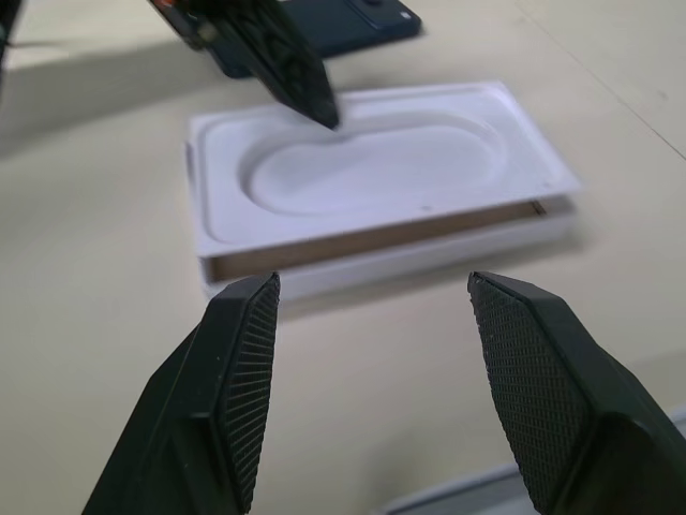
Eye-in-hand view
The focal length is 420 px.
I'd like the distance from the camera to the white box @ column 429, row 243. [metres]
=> 0.194 m
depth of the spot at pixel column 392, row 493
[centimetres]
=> 14.0 cm
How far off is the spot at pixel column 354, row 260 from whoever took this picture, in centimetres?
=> 18.7 cm
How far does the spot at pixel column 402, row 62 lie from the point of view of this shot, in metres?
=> 0.305 m
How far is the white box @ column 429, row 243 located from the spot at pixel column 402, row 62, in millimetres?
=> 175 mm
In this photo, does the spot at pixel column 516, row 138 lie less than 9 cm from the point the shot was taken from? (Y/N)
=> N
